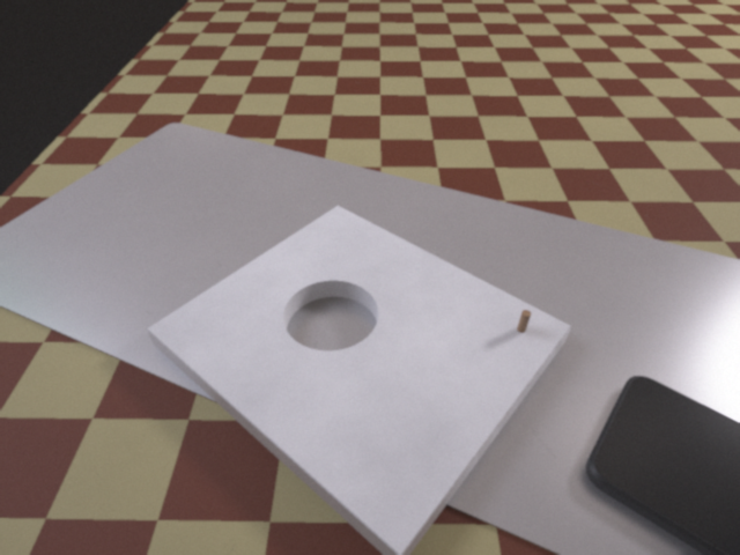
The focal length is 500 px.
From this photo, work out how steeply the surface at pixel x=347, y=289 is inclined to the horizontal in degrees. ~90 deg.
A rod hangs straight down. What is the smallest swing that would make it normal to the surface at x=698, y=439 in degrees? ~0 deg.
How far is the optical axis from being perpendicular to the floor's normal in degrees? ~43 deg.
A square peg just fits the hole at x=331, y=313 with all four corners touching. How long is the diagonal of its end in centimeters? ~5.3 centimetres.
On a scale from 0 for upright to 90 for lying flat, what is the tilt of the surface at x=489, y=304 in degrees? ~90 deg.
